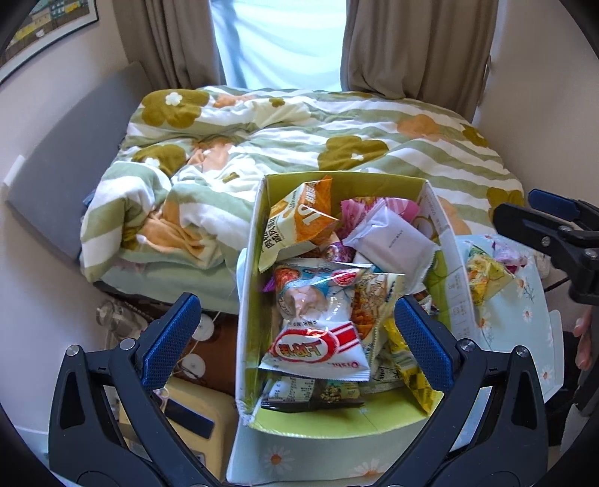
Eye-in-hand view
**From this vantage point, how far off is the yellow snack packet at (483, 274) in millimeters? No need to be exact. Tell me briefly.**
That's 283 mm.

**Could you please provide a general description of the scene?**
The photo shows a bedroom in which an open box filled with colourful packets rests on a light-blue surface with a daisy print. Behind it is a bed covered with a floral, striped duvet, set before a window with drawn-back curtains. Dark gripper jaws with blue pads are visible in the foreground, and another gripper appears at the right.

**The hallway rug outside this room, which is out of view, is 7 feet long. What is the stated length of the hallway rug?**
7 feet

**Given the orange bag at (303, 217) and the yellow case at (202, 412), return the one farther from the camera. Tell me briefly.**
The farther one is the yellow case.

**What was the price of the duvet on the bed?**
The price of the duvet cannot be determined from the photo.

